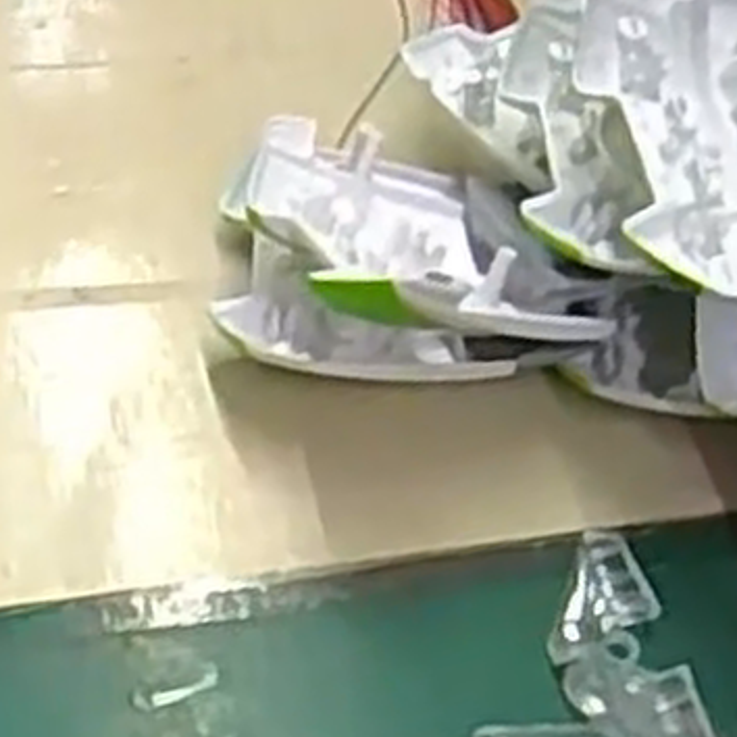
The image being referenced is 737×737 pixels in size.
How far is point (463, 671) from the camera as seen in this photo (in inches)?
16.98

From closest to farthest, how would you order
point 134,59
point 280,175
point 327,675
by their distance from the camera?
point 327,675 < point 280,175 < point 134,59

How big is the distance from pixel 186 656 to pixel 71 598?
0.110ft

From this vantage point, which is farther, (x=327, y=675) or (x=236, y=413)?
(x=236, y=413)

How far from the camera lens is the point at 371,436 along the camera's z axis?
47.5 cm

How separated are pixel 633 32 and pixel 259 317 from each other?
0.439 ft

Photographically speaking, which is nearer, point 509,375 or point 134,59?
point 509,375

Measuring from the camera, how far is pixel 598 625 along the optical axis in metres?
0.437

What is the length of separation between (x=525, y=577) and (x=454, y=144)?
0.489 ft

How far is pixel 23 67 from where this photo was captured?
56.3 centimetres

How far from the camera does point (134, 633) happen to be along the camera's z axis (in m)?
0.427

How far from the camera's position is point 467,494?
46.5cm

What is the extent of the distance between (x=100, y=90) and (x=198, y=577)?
19.7 centimetres

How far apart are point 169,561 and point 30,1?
0.240 metres

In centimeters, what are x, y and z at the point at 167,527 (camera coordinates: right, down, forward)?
(-5.3, 4.2, 44.8)

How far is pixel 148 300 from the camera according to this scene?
501 mm

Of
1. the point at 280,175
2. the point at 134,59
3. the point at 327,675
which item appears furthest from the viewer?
the point at 134,59

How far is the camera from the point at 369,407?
479 mm

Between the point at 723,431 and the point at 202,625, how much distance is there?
15.9 cm

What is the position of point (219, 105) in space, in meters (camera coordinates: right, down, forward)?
(-0.051, -0.089, 0.560)

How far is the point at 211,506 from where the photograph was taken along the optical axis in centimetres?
45.7

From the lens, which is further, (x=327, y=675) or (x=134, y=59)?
(x=134, y=59)

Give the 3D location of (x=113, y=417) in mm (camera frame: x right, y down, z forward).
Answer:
(-71, 13, 468)
